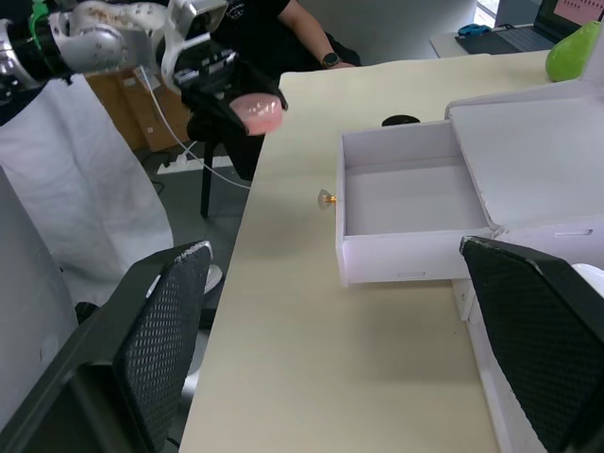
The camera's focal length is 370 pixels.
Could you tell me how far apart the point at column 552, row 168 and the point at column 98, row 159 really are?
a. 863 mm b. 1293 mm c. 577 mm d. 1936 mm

a

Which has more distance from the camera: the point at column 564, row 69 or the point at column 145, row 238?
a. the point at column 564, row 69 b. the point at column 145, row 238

b

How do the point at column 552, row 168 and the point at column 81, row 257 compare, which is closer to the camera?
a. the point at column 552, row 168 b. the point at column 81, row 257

a

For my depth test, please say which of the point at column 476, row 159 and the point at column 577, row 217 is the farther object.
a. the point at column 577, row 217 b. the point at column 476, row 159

b

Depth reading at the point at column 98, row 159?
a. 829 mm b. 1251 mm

a

